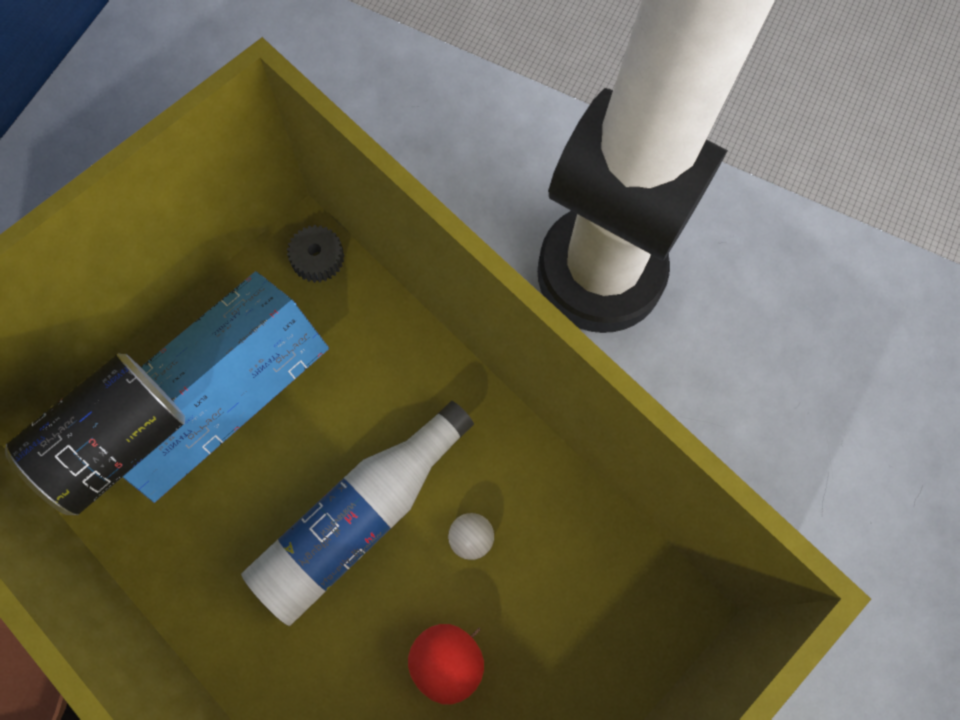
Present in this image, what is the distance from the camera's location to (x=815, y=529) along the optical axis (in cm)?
78.3

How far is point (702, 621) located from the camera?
754 millimetres

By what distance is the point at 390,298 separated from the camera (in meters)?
0.844

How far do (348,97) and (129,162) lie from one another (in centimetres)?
32.5

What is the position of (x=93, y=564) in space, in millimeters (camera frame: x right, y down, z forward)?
(-332, 176, 741)

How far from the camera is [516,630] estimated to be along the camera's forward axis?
0.749 meters

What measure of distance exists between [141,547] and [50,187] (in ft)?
1.268

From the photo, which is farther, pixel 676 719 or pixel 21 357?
pixel 21 357

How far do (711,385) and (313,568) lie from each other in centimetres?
40.4

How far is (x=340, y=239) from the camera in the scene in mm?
863

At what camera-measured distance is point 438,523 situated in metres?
0.777

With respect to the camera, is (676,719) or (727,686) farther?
(676,719)

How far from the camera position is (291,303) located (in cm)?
74.2

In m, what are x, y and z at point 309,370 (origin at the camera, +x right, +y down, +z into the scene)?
(-0.162, 0.010, 0.820)

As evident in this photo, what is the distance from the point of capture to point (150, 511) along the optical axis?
77.7cm

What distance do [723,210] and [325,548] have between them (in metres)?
0.516

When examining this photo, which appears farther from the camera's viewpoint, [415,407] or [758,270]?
[758,270]
